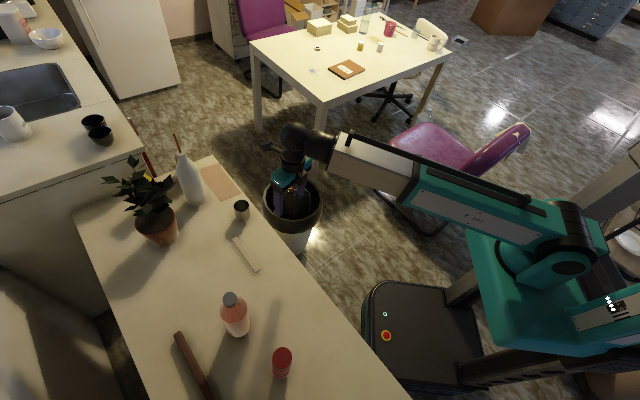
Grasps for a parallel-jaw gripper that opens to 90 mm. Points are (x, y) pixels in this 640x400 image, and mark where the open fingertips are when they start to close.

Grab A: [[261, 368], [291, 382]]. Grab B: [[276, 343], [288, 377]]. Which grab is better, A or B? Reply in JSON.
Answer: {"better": "B", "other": "slips"}

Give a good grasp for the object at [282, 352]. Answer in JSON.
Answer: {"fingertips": [[268, 358], [294, 361]]}

